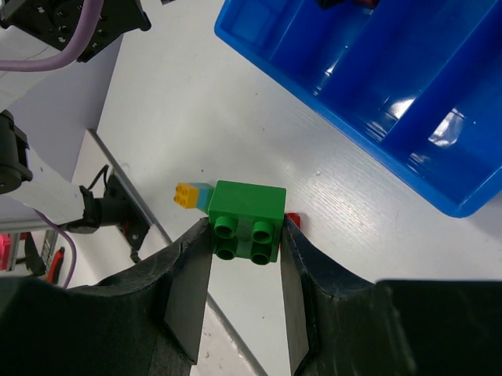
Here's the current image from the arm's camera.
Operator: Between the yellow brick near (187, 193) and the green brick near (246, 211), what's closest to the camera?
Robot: The green brick
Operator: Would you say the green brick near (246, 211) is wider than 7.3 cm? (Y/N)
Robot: N
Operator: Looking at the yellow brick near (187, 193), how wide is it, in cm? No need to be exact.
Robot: 3 cm
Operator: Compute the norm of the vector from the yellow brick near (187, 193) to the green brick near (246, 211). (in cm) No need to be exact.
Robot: 35 cm
